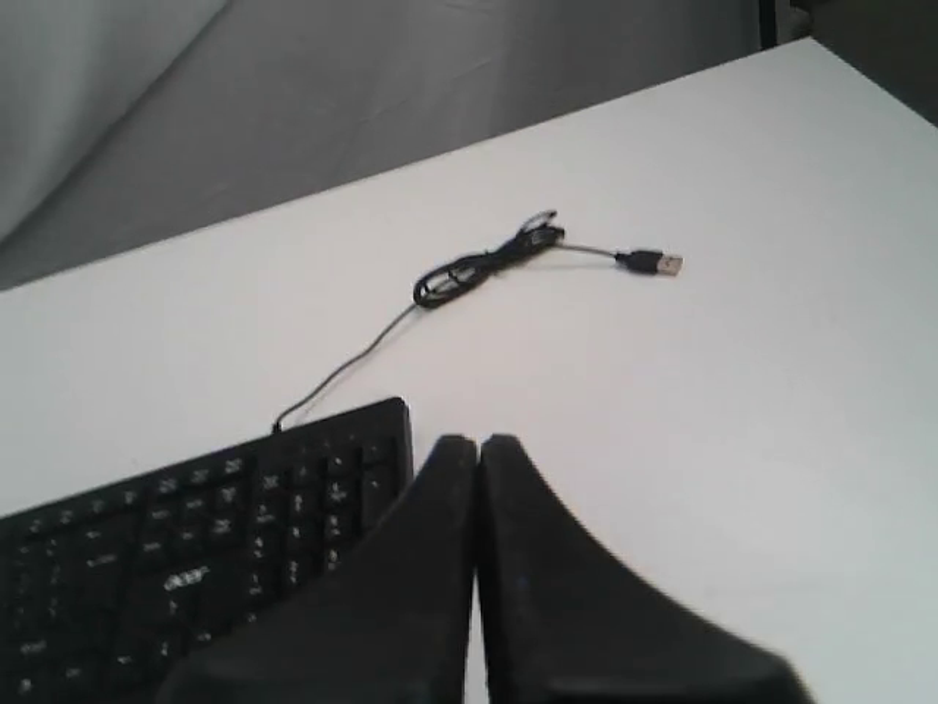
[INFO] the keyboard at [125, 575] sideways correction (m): 0.17 left
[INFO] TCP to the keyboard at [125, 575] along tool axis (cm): 19
